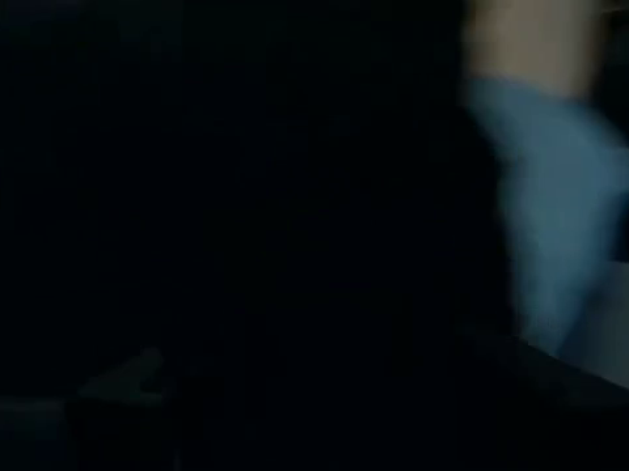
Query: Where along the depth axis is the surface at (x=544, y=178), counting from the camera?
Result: Its depth is about 16.2 cm.
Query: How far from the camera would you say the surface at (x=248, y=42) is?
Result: 14.9 cm, roughly.
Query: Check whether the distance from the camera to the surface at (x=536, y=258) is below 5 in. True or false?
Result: False.
